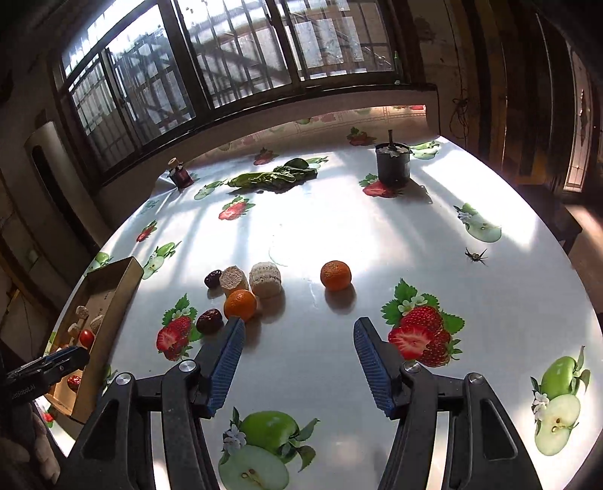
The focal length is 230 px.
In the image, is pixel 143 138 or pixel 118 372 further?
pixel 143 138

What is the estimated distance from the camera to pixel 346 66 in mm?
931

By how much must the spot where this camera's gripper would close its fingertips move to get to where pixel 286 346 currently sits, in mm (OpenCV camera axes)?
(-11, 42, 72)

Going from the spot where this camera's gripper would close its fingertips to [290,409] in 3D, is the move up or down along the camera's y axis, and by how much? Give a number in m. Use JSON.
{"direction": "down", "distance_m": 0.082}

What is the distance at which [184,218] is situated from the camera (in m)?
0.459

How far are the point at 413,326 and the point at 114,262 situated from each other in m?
0.487

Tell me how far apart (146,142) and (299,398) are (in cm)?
193.8

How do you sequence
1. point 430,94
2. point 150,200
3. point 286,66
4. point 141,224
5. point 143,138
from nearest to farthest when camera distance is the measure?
1. point 141,224
2. point 150,200
3. point 430,94
4. point 286,66
5. point 143,138

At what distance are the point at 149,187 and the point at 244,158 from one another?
1.252 m

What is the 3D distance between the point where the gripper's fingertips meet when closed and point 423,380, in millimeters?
78

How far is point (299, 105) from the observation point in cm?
102.1

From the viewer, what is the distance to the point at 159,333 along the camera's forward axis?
0.808ft

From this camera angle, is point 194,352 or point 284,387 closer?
point 284,387

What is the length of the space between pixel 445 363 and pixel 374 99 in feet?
4.122

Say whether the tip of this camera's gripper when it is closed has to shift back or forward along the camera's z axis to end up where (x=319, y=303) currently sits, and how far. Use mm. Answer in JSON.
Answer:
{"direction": "forward", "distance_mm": 97}

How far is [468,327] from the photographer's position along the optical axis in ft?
0.523

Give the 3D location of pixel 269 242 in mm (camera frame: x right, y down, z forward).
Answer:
(-39, -24, 315)

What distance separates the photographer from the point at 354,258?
257 mm

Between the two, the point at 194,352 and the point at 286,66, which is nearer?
the point at 194,352

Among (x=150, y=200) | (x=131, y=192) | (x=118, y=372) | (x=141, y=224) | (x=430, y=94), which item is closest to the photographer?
(x=118, y=372)

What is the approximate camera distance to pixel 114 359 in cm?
22.8

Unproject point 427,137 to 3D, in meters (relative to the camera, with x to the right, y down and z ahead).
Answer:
(0.324, -0.308, 0.454)

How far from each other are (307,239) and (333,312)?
11.6cm

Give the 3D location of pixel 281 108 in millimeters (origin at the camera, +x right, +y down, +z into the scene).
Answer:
(-86, -807, 1040)

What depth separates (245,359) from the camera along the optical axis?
7.89 inches

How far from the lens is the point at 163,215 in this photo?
1.715 ft

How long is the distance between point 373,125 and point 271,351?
58.2cm
